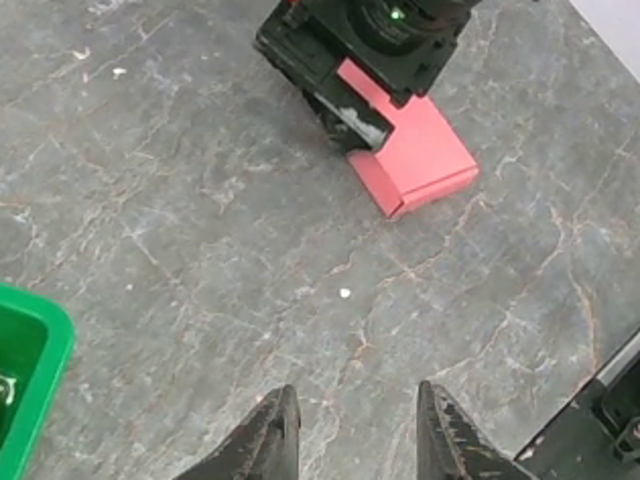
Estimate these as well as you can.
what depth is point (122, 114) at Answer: 51.1 cm
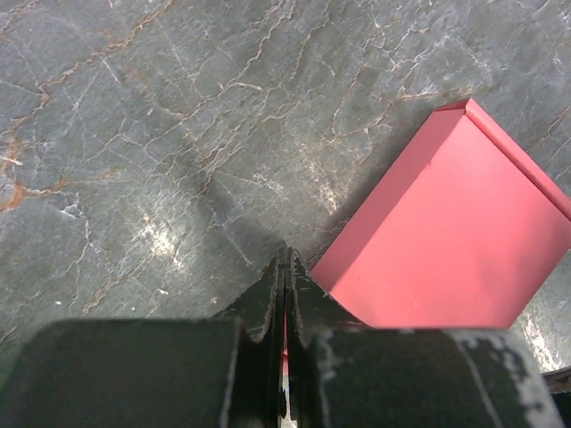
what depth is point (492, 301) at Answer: 15.2 cm
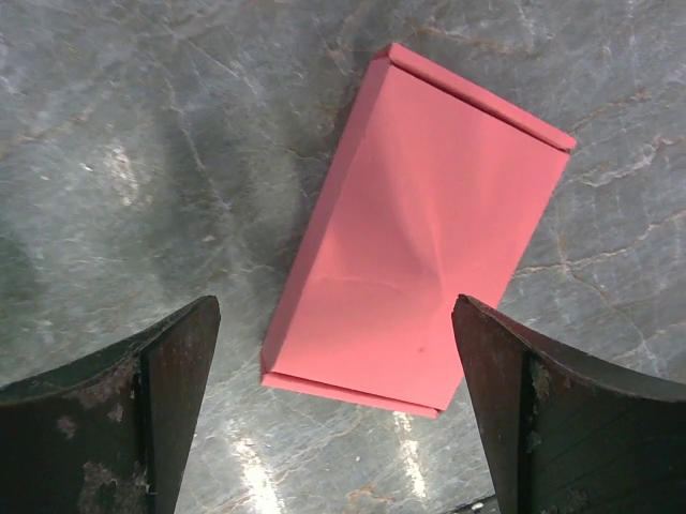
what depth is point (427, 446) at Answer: 22.4 cm
